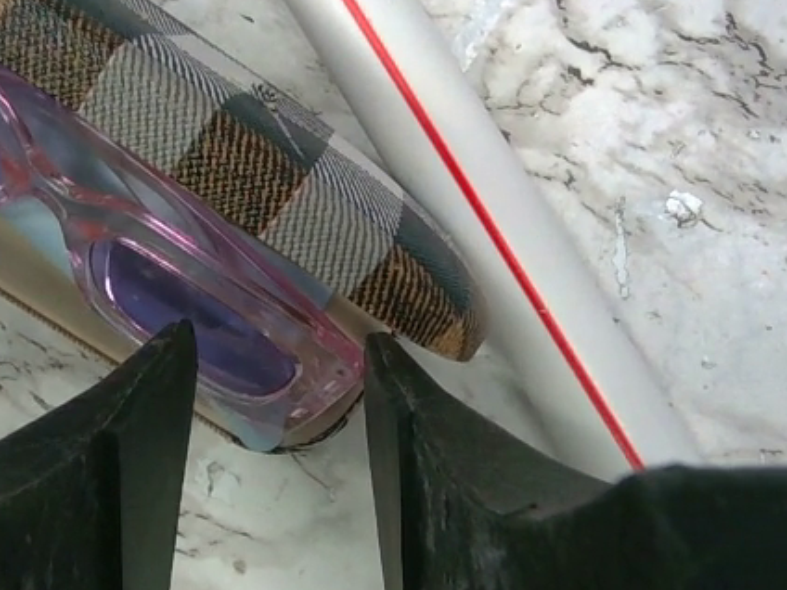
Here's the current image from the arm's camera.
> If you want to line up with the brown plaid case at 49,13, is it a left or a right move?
left
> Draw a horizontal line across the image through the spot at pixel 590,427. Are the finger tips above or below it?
above
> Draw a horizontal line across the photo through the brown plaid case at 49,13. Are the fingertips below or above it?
below
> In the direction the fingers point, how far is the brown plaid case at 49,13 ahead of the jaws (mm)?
13 millimeters
